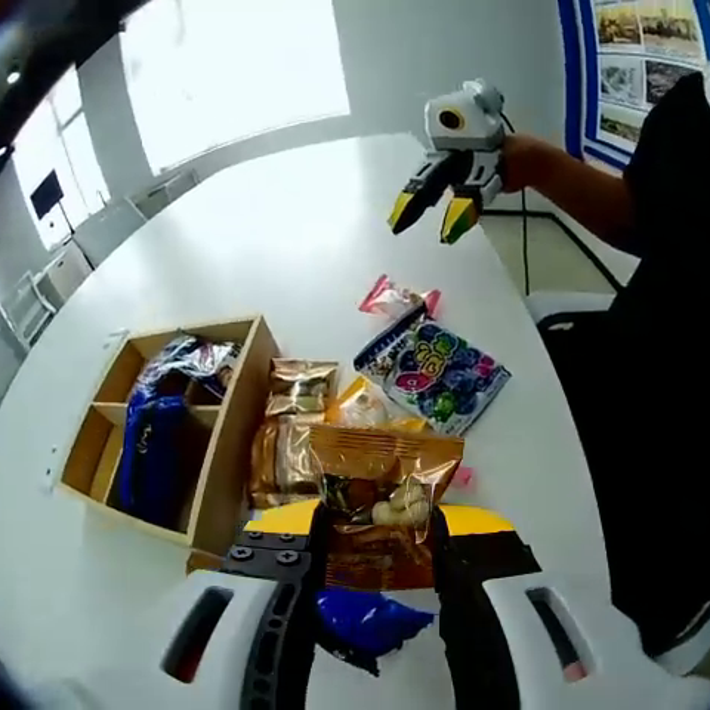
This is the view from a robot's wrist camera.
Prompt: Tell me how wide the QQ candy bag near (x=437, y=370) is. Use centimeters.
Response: 10.0 centimeters

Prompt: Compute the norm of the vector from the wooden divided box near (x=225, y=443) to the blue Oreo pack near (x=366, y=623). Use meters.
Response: 0.147 meters

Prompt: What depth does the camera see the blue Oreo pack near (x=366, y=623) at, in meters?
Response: 0.109 meters

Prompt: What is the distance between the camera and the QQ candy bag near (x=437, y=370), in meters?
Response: 0.243 meters

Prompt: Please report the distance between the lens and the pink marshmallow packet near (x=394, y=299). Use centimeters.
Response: 29.1 centimeters

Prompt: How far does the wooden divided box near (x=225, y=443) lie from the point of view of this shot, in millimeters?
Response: 193 millimeters

